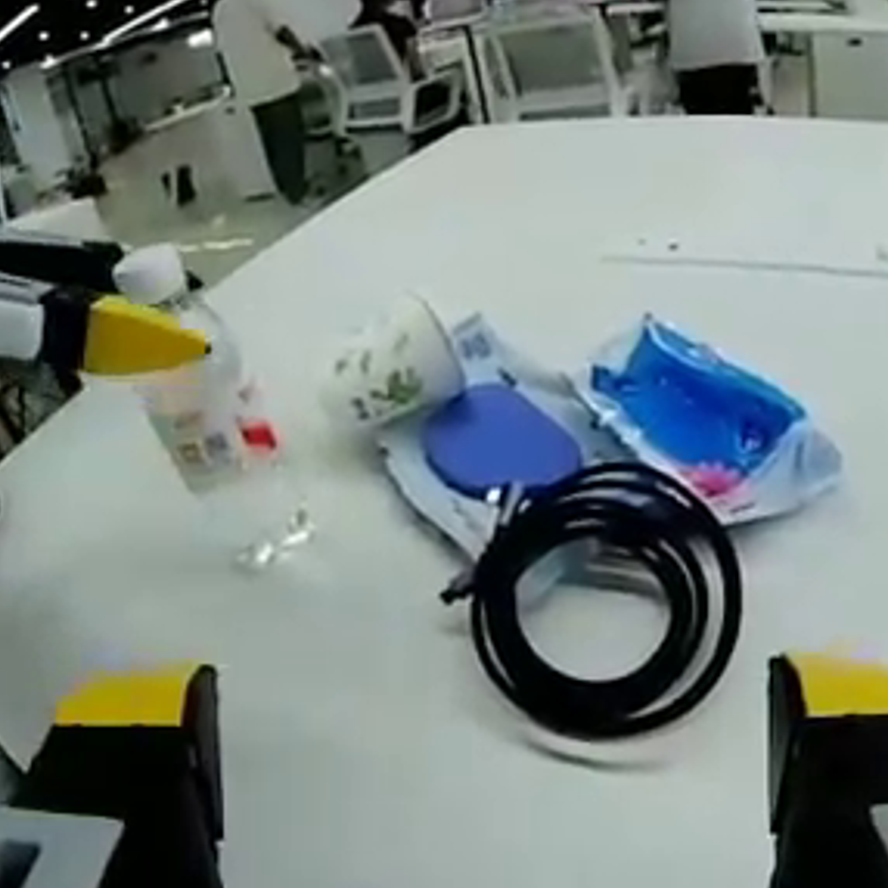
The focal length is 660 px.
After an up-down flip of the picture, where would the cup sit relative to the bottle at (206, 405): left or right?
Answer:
right
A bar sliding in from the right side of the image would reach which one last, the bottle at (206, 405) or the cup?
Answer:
the bottle
